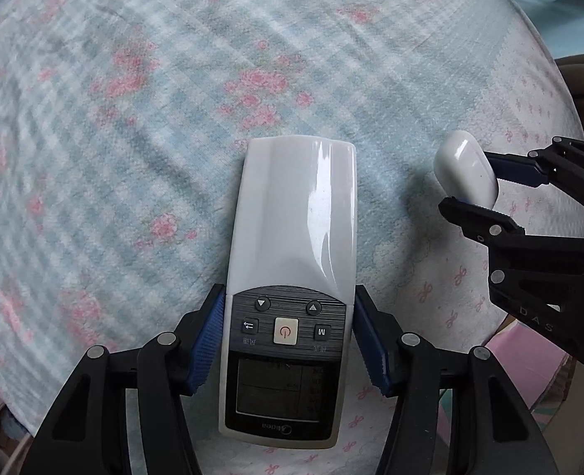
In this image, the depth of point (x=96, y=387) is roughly 46mm.
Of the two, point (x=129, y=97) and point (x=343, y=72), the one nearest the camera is point (x=129, y=97).
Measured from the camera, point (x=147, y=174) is 122mm away.
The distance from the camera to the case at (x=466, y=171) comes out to 117mm.
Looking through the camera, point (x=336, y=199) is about 109mm away.
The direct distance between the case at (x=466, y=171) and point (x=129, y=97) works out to 200mm.
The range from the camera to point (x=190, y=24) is 113mm.
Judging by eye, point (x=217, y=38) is 118mm from the camera.
